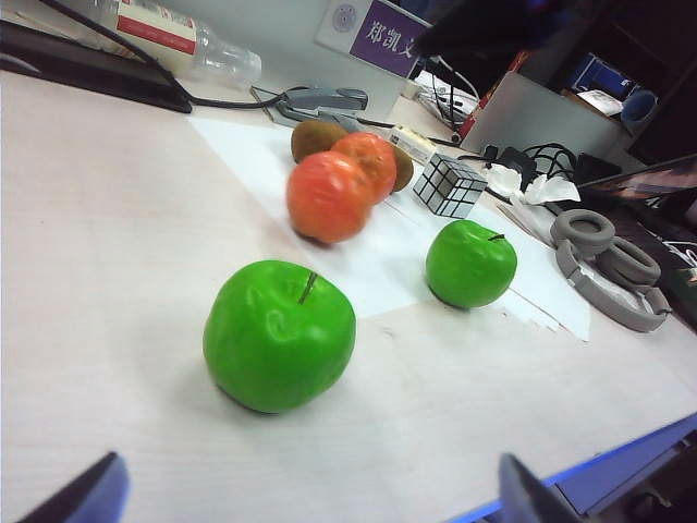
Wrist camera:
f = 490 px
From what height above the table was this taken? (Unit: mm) 220 mm.
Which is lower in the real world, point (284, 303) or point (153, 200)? Point (153, 200).
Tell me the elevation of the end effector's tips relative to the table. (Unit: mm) 141 mm.
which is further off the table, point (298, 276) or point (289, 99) Point (298, 276).
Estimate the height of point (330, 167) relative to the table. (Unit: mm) 69 mm.
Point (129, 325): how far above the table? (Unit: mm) 0 mm.
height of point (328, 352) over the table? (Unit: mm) 57 mm.
